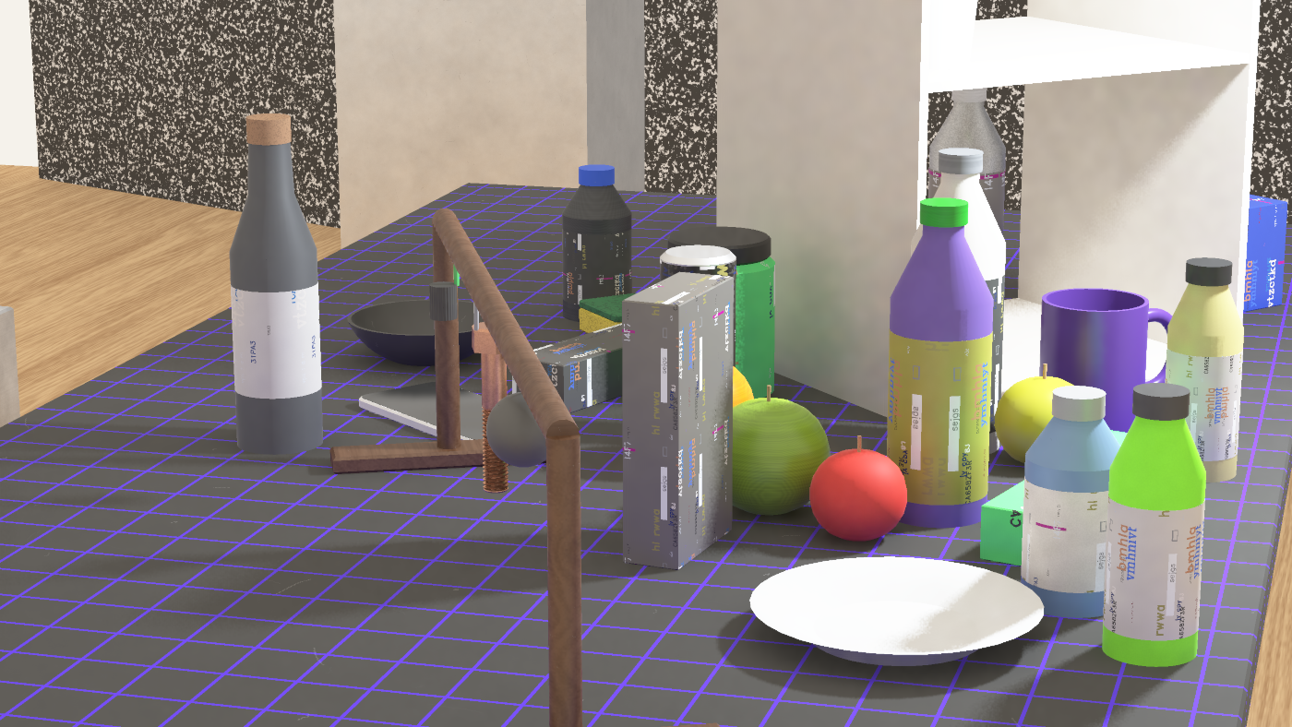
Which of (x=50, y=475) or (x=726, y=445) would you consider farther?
(x=50, y=475)

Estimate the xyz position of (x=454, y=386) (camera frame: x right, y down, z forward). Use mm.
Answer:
(-130, 15, 1813)

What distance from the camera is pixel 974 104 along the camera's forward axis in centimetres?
230.9

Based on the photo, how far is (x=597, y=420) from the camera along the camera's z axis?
193.8 centimetres

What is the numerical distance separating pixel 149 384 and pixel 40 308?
11.769 ft

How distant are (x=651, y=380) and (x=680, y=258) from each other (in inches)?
10.56

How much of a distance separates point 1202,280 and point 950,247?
0.20 meters

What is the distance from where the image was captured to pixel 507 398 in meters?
1.41

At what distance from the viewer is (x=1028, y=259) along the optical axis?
2.27 meters

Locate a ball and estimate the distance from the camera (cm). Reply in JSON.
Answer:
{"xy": [515, 433], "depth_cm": 139.8}

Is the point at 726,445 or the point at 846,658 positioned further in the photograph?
the point at 726,445

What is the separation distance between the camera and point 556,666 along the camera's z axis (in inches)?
51.16

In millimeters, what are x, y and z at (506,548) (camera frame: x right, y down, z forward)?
(-86, 114, 1652)

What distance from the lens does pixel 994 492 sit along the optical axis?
1.76 m

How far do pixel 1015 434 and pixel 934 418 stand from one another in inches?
5.62

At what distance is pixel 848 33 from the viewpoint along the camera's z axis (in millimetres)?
1926

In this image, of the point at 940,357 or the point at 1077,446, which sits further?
the point at 940,357

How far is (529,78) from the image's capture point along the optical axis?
3.72 m

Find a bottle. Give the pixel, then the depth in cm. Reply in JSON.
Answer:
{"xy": [275, 303], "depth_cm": 182.7}
